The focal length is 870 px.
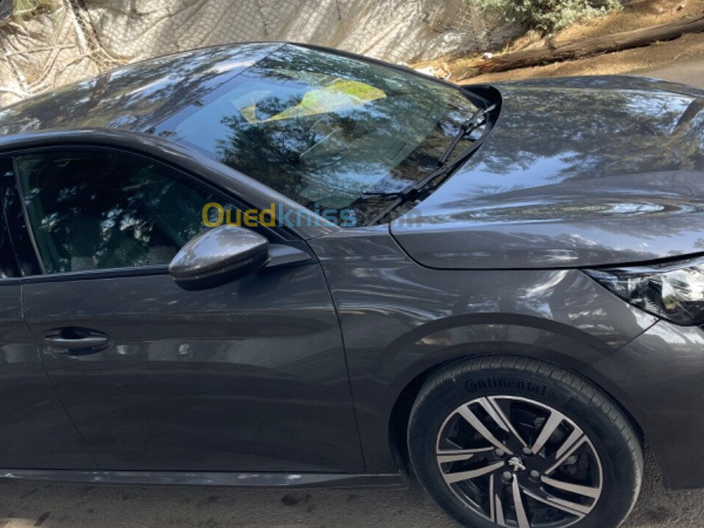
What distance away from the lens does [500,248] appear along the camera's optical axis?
2591 millimetres

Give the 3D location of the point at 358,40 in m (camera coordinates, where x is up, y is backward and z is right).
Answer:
(3.34, -12.85, 0.09)

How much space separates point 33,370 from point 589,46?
28.7 ft

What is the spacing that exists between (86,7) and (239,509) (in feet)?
40.1

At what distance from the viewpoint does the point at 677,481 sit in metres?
2.65

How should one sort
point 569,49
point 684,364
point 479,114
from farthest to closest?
point 569,49 → point 479,114 → point 684,364

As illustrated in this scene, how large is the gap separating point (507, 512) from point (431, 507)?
490mm

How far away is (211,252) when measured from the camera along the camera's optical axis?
8.77ft

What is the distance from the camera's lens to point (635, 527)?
2.96 meters

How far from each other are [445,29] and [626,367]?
10.7 metres

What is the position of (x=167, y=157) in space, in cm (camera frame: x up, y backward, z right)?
(38, -303, -65)

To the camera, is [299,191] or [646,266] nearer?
[646,266]

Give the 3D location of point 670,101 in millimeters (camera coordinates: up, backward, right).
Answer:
(661, -3563, 1288)

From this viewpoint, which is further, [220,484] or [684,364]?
[220,484]

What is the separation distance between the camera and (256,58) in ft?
12.8

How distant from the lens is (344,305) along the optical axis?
272cm

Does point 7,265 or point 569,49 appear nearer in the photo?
point 7,265

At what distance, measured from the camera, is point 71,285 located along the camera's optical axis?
3.11m

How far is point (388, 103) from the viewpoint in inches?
147

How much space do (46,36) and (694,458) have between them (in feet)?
44.4

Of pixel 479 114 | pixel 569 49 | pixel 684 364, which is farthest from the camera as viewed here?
pixel 569 49

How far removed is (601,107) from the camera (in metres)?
3.55

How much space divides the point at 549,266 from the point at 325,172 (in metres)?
0.96
